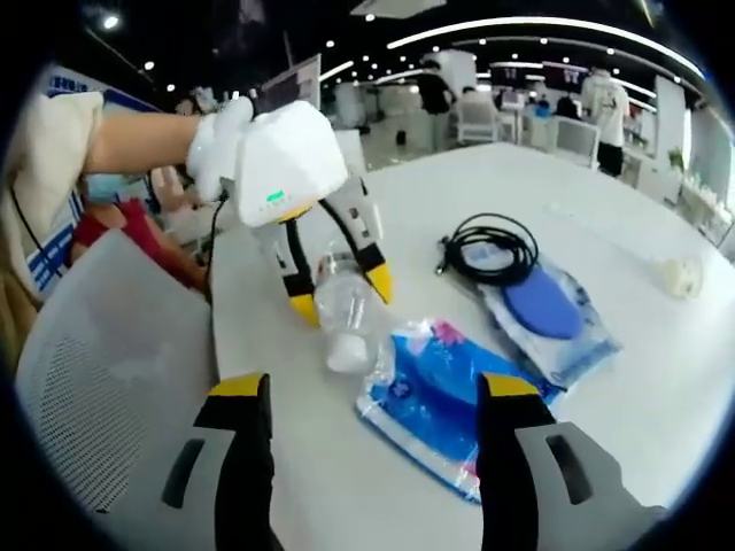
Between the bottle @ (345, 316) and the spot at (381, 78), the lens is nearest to the bottle @ (345, 316).
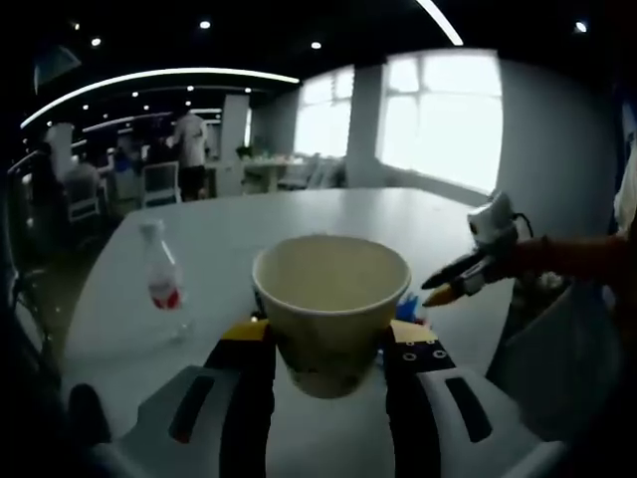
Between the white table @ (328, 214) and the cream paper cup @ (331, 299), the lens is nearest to the cream paper cup.
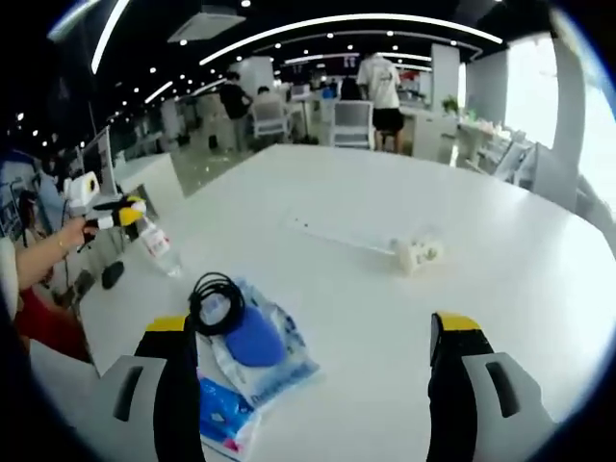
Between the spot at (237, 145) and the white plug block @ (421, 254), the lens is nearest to the white plug block @ (421, 254).
